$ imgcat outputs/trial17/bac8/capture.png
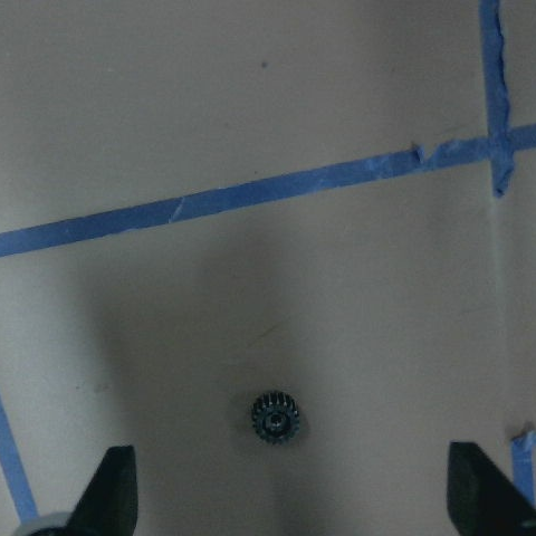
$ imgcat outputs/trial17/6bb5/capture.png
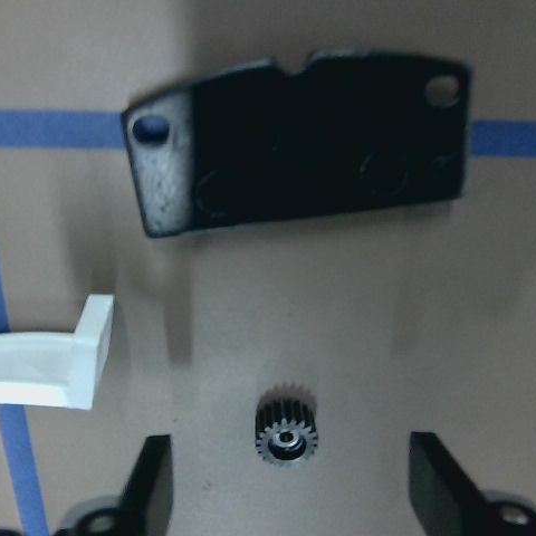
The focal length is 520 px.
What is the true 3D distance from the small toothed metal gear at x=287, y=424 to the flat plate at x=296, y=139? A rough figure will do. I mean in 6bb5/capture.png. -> 9 centimeters.
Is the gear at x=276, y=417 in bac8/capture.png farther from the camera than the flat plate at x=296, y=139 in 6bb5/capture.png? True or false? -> True.
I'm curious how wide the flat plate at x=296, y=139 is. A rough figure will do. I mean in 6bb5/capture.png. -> 4 centimeters.
